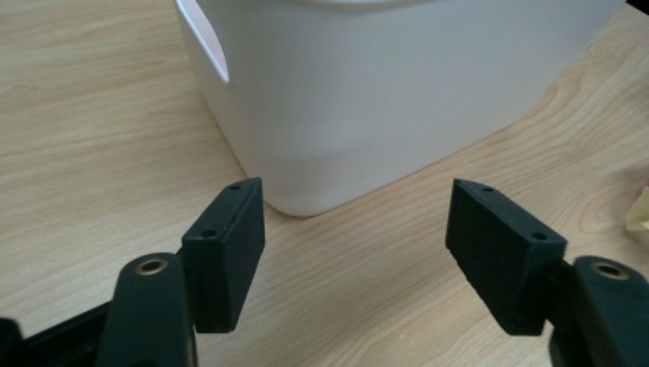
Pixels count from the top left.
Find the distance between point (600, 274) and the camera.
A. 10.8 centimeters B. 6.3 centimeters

B

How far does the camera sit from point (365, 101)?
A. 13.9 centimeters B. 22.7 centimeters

A

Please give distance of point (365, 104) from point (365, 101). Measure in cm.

0.2 centimeters.

